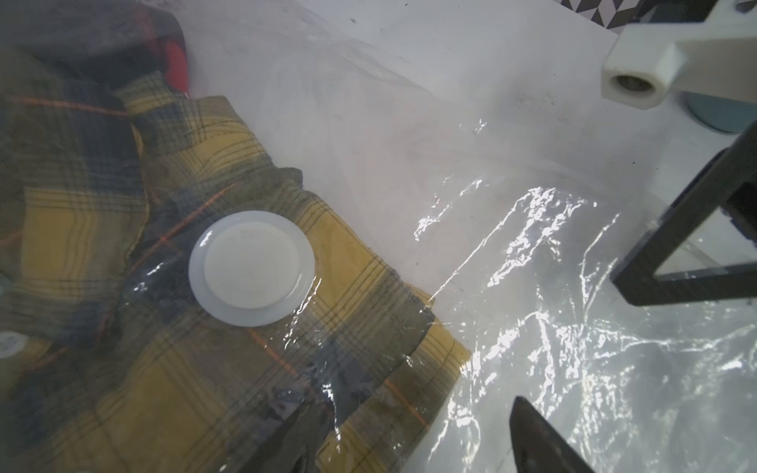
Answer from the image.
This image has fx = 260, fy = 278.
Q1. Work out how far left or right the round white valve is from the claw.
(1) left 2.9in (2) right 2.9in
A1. 1

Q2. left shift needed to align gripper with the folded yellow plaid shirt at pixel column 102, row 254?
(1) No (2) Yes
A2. 2

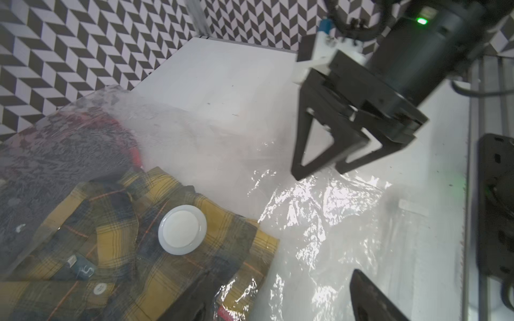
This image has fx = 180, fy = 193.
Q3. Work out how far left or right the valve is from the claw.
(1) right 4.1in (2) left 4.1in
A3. 2

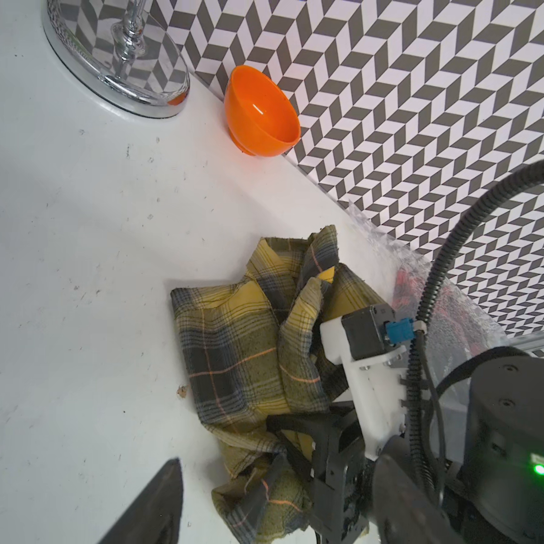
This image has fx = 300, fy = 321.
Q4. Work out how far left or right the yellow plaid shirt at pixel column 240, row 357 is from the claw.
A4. Left 0.4in.

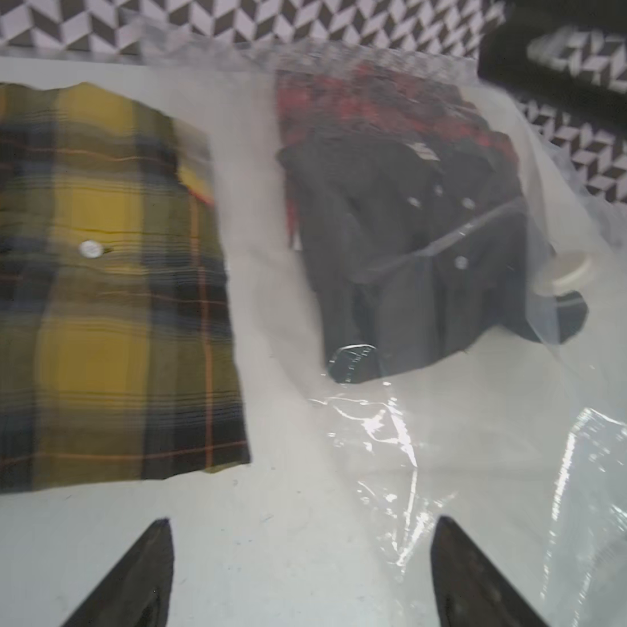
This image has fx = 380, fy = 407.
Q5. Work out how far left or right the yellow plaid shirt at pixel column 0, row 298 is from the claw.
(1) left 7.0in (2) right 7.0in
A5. 1

